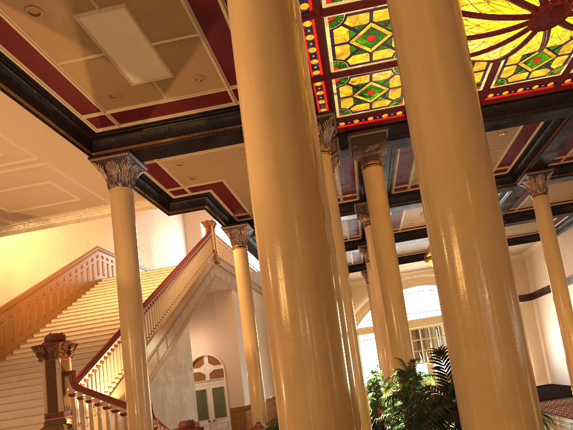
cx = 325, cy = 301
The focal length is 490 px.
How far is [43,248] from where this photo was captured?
44.6 feet

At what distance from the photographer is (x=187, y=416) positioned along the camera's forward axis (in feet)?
40.2

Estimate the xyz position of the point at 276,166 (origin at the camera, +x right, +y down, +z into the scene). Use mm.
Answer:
(-236, -632, 2275)

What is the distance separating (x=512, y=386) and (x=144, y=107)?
678cm

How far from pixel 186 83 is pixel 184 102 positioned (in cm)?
45

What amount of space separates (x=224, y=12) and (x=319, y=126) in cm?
223

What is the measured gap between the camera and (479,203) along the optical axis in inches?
85.4

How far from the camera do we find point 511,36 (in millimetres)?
5747

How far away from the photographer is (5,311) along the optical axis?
11766mm

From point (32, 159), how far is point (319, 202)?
7.77 m

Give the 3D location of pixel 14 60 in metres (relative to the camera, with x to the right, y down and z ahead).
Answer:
(-3.64, -2.79, 5.65)

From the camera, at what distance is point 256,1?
2398mm

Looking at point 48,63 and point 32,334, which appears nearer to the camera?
point 48,63

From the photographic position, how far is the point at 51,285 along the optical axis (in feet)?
44.8

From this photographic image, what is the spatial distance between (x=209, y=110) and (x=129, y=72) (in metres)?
1.30

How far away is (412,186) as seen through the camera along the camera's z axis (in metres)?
11.8

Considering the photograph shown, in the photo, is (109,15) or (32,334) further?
(32,334)

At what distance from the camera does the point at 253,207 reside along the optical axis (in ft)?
7.74

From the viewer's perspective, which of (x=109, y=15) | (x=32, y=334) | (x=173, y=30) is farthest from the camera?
(x=32, y=334)

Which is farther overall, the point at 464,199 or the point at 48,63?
the point at 48,63

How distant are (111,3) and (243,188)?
5368 mm

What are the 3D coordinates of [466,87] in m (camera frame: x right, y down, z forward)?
(0.65, -1.00, 2.27)

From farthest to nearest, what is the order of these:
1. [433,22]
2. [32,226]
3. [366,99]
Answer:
[32,226], [366,99], [433,22]
